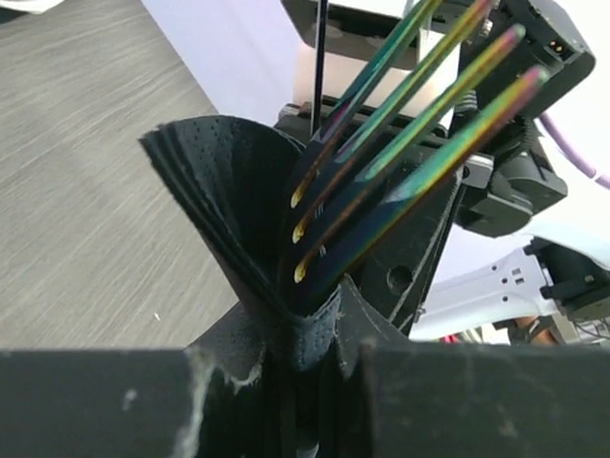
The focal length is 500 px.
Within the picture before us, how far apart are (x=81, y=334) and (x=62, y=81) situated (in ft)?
0.88

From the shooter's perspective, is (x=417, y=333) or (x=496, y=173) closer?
(x=496, y=173)

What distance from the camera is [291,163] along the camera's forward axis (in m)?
0.10

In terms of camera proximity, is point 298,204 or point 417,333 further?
point 417,333

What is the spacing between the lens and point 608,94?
645mm

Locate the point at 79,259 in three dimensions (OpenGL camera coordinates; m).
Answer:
(-0.206, -0.028, -0.459)

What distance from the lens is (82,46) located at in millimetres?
566

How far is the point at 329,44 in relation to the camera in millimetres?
159

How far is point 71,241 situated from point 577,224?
42.8cm

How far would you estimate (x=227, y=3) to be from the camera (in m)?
0.72

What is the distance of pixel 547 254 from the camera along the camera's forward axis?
0.48m

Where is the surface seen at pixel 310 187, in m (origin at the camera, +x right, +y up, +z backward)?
(0.001, 0.008, -0.100)

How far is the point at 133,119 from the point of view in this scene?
0.59 metres

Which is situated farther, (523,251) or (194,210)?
(523,251)

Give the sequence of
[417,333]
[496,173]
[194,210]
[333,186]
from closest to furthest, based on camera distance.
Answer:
[194,210] < [333,186] < [496,173] < [417,333]

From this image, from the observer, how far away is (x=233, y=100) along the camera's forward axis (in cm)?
79.5

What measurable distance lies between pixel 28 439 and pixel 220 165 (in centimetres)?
6.1

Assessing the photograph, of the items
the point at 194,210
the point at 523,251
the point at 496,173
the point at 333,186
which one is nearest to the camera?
the point at 194,210

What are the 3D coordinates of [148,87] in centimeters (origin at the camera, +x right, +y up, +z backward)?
(-20.4, 18.5, -64.3)

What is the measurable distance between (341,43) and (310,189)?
7.8cm

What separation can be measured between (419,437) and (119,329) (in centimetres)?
48.0

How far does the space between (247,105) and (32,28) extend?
1.126ft

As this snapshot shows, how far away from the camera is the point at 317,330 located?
0.09 meters
